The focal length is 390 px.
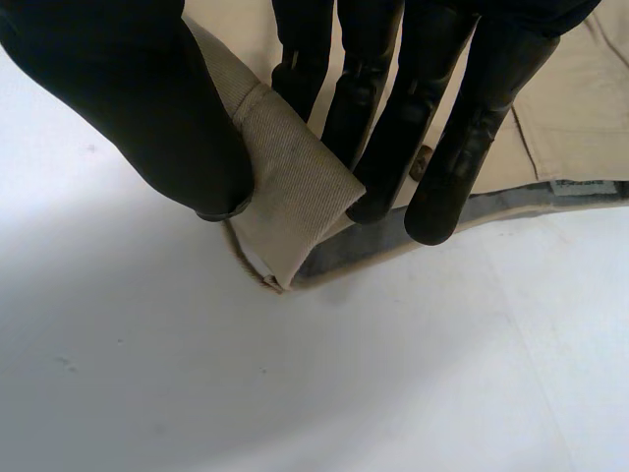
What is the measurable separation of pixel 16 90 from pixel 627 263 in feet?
1.178

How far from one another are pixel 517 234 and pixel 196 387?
0.195 metres

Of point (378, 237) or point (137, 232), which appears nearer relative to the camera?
point (137, 232)

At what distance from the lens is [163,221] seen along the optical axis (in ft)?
0.513

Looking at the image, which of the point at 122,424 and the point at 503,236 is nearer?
the point at 122,424

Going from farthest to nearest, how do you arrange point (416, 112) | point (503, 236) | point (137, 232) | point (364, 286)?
point (503, 236) → point (364, 286) → point (137, 232) → point (416, 112)

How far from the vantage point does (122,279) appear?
0.145 meters

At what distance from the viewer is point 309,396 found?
156mm

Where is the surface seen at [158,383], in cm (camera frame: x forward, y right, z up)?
(13.9, -5.5, -5.4)

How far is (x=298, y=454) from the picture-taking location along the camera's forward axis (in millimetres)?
148

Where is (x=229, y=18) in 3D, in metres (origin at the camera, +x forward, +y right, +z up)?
(0.196, -0.041, 0.109)

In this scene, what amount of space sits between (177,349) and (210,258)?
1.47 inches

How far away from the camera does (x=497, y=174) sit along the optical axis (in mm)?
226

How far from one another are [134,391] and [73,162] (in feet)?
0.297

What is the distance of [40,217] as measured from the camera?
0.465ft

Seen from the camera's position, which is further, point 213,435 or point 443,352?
point 443,352

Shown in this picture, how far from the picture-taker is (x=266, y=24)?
0.658 feet

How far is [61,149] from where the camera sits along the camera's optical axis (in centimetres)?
15.1

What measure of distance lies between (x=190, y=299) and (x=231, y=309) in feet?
0.054

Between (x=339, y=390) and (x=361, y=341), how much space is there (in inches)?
0.90

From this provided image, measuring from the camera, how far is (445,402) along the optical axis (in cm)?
17.7

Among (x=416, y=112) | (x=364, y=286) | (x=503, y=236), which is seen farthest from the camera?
(x=503, y=236)

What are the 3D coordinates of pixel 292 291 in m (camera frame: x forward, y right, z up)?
(0.167, -0.008, -0.025)
